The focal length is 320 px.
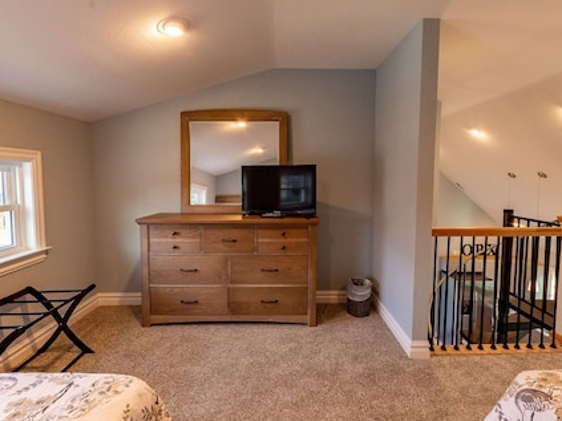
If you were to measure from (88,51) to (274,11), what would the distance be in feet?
3.85

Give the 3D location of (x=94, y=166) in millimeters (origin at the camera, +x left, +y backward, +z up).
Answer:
(1846, -3297, 447)

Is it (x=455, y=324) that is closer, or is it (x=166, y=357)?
(x=166, y=357)

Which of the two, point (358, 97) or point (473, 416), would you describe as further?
point (358, 97)

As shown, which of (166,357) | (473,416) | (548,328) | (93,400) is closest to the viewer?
(93,400)

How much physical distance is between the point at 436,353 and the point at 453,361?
12cm

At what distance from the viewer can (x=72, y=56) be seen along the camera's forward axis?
2.00 metres

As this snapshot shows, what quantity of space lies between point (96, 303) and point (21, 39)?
2460mm

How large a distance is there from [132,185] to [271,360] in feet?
7.17

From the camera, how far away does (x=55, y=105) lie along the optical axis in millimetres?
2618

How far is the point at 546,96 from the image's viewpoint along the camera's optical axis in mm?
3045

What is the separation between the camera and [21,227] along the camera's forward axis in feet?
8.47

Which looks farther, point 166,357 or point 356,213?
point 356,213

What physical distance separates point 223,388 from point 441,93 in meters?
3.65

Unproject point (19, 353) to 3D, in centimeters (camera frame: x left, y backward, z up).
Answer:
(181, -237, -99)

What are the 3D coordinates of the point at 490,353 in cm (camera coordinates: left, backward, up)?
(-152, -230, -103)

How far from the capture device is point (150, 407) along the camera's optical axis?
1.10 metres

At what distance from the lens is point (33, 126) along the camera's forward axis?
255 cm

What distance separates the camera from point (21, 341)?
2.40 m

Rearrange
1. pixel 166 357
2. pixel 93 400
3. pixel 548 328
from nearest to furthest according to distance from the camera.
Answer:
pixel 93 400, pixel 166 357, pixel 548 328

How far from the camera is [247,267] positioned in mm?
2777

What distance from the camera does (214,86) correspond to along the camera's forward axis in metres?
3.17

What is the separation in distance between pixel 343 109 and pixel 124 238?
2564mm
